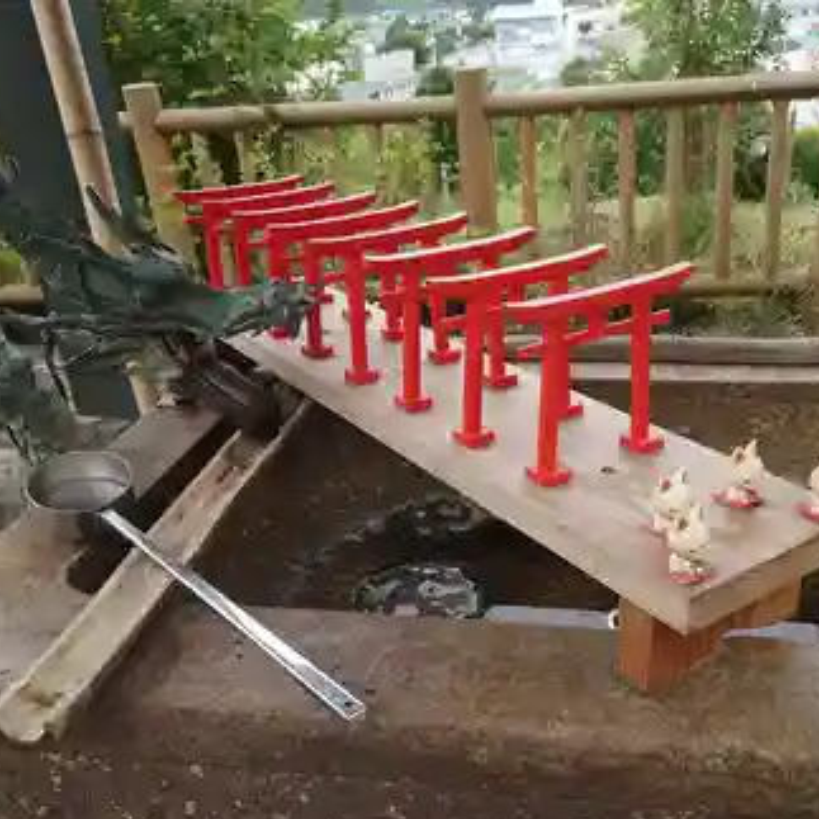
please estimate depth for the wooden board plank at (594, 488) about 1.66 meters
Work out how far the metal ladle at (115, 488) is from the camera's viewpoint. about 1.84 meters
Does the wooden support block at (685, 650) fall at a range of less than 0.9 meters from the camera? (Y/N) N
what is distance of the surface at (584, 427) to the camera about 1.77 meters
